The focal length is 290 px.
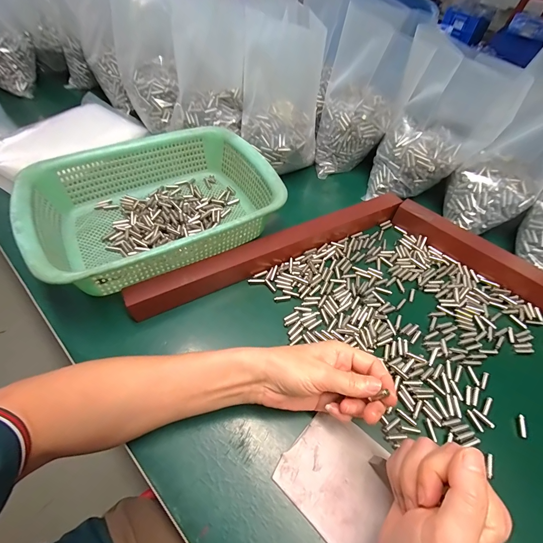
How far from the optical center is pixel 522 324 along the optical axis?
1.177 ft

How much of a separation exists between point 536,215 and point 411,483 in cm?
39.0

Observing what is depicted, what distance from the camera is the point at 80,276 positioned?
278 millimetres

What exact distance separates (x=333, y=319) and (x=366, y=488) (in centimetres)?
16.3

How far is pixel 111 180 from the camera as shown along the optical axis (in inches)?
16.94

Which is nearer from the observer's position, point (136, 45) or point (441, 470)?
point (441, 470)

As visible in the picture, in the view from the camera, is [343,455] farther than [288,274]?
No

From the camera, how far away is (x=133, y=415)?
0.802ft

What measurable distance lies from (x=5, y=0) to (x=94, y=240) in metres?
0.570

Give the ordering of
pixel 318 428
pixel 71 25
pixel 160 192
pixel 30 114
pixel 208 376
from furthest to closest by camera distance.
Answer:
pixel 30 114 > pixel 71 25 > pixel 160 192 > pixel 318 428 > pixel 208 376

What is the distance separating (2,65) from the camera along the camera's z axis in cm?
57.0

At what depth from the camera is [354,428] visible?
28.6 cm

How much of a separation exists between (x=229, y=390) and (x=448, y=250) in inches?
14.16

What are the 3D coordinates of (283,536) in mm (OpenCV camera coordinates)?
(10, 214, 237)

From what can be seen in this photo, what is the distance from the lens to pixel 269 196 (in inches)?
15.82

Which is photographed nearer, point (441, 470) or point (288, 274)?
point (441, 470)

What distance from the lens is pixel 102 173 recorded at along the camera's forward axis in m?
0.418

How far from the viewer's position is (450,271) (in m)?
0.406

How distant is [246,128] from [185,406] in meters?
0.406

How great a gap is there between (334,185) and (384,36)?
0.721ft

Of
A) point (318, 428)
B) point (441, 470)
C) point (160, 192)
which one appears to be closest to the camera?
point (441, 470)

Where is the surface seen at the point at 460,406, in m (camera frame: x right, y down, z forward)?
(0.192, 0.138, 0.300)

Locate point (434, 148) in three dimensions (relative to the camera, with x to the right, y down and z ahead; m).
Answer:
(0.241, -0.182, 0.434)
